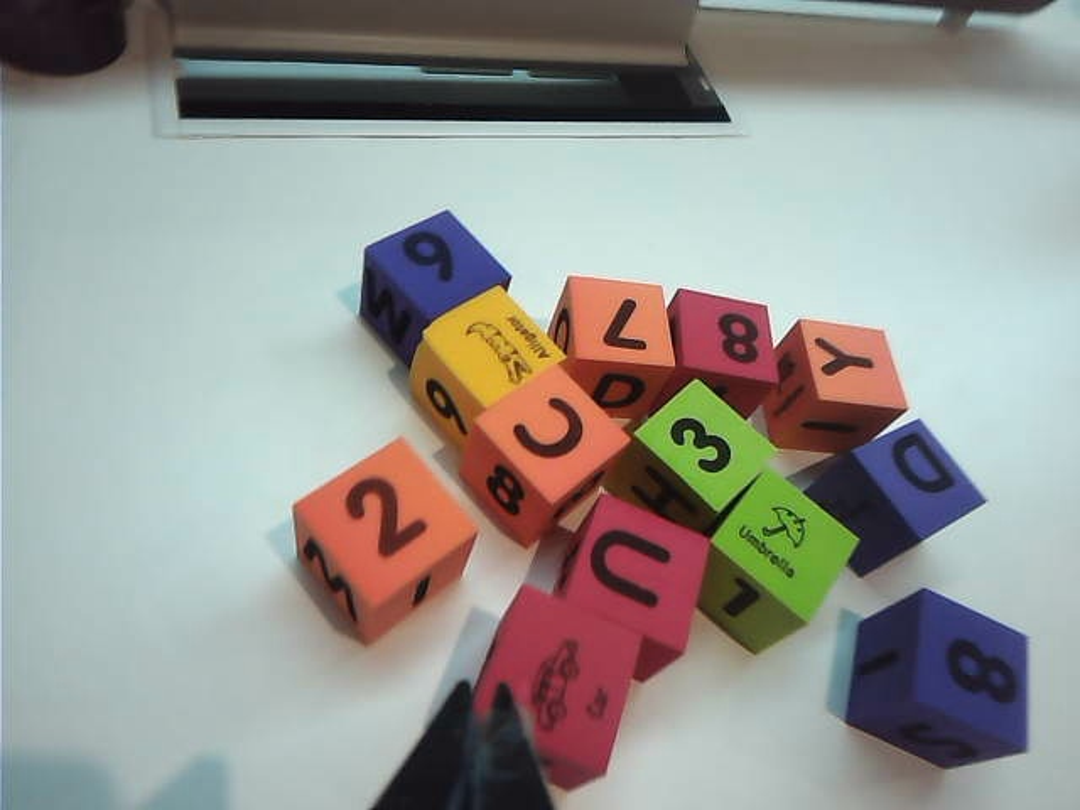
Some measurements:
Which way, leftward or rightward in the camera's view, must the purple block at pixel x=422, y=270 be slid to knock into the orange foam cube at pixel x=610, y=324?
rightward
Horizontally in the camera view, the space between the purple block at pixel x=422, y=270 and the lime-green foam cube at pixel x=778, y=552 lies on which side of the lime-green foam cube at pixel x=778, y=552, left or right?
left
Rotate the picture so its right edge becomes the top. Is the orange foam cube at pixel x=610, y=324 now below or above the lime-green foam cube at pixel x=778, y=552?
below
